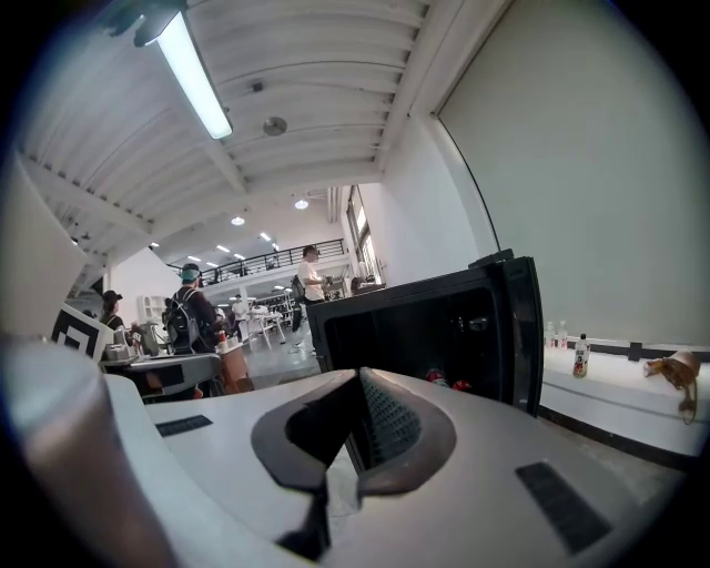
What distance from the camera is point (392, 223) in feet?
8.448

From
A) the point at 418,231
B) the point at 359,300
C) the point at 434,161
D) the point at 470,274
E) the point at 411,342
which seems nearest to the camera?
the point at 470,274

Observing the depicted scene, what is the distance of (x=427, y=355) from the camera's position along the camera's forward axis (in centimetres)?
59.0

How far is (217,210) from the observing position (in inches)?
79.51

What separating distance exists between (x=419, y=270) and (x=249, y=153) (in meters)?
2.691

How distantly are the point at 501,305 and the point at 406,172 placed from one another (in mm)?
2172

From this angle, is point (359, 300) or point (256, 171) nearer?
point (359, 300)

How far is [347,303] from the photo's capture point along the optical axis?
0.344 metres

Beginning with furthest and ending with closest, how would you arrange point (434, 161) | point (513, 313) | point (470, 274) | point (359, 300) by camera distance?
point (434, 161) > point (359, 300) > point (470, 274) > point (513, 313)

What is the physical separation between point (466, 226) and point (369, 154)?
208.1 cm

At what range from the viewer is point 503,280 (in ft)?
0.700

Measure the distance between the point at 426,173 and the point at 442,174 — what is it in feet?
0.816

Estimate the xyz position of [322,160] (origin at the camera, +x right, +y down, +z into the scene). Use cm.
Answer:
(-54.6, -189.7, 218.5)

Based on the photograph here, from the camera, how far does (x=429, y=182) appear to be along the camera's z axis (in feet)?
4.876

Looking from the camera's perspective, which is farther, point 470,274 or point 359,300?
point 359,300

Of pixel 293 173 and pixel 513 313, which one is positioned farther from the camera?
pixel 293 173

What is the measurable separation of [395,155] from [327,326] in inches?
98.47

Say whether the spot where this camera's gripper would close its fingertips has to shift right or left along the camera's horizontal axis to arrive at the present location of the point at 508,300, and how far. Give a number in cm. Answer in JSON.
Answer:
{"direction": "right", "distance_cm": 23.9}

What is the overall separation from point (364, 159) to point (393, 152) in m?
0.627

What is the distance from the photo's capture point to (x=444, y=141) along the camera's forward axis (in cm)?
122.2

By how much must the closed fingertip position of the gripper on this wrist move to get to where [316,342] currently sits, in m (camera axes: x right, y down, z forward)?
(-0.085, 0.073, 0.249)

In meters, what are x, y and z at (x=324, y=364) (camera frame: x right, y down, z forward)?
(-0.075, 0.176, 0.351)

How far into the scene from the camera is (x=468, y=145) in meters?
1.080

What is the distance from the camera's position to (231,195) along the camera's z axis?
2.026m

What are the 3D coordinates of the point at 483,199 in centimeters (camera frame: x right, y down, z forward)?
(106.0, -73.3, 114.7)

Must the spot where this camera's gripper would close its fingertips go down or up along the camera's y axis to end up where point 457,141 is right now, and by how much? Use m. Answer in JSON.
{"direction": "up", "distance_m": 1.421}

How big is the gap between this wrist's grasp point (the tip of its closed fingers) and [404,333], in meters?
0.556
